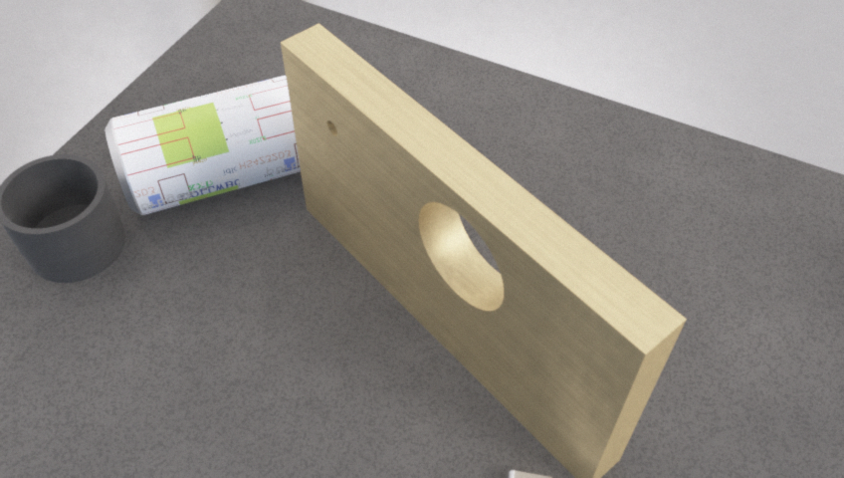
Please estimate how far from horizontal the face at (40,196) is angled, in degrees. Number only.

88

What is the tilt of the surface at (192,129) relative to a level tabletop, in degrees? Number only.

24

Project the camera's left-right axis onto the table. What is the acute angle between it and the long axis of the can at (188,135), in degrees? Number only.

22

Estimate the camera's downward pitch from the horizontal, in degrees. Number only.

51

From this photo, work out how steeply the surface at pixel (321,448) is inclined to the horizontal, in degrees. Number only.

0

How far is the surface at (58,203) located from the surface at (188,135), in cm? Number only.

9

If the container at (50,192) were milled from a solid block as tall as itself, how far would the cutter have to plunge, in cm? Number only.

3

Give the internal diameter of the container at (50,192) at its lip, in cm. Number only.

5

